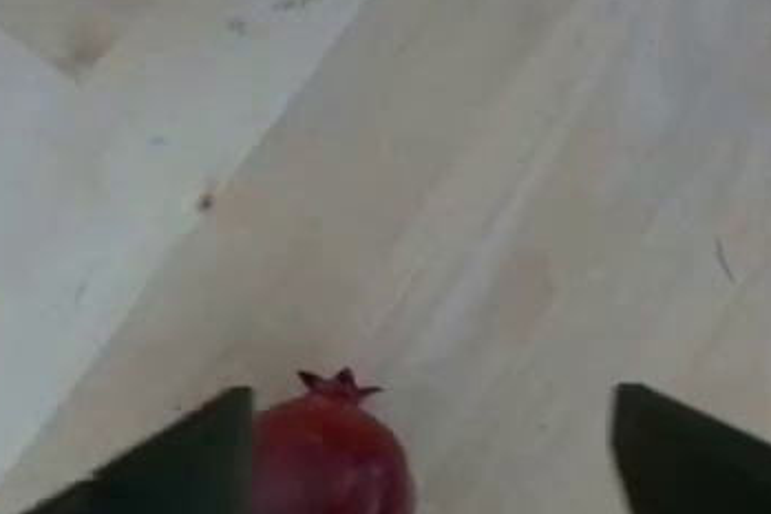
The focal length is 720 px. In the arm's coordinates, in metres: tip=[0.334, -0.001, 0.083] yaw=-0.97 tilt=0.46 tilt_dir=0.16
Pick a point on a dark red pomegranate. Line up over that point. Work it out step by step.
Dark red pomegranate: pixel (330, 479)
Spot straight below the gripper: (341, 378)
Error right in the image ≈ -0.008 m
Error up in the image ≈ -0.020 m
Image right, in the arm's axes = (cos(yaw), sin(yaw)) = (cos(-0.97), sin(-0.97)) = (0.565, -0.825)
Image up, in the arm's axes = (-sin(yaw), cos(yaw)) = (0.825, 0.565)
Move = error right * image right + error up * image up = -0.008 * (0.565, -0.825) + (-0.020) * (0.825, 0.565) = (-0.021, -0.005) m
Target = tip + move = (0.334, -0.001) + (-0.021, -0.005) = (0.313, -0.006) m
Distance to move = sqrt((-0.021)^2 + (-0.005)^2) = 0.022 m
Lined up already (within 0.02 m)? 0.022 >= 0.02, so no
